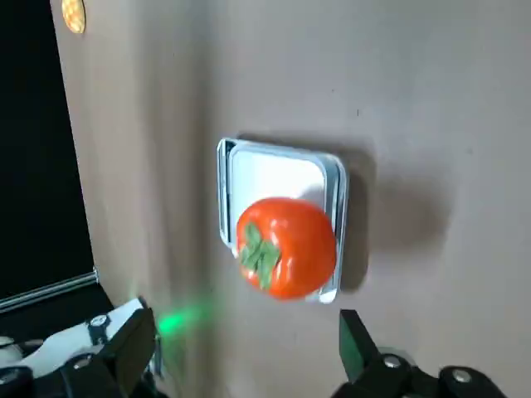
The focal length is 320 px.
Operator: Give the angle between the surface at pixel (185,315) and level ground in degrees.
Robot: 0
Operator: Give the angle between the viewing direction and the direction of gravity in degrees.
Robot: 51
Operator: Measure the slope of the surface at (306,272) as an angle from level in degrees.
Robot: 70
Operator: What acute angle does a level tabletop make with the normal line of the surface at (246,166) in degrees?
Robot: 90
